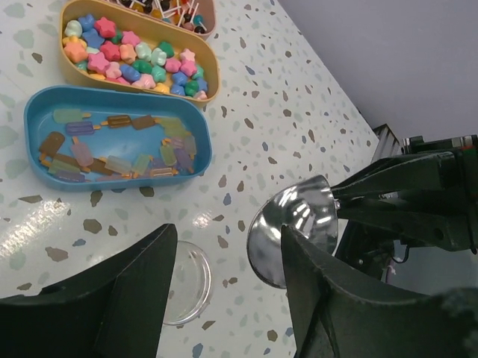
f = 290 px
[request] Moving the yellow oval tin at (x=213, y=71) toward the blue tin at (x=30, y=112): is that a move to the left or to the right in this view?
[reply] Left.
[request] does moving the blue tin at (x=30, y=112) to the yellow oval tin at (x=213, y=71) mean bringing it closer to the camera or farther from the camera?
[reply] Farther.
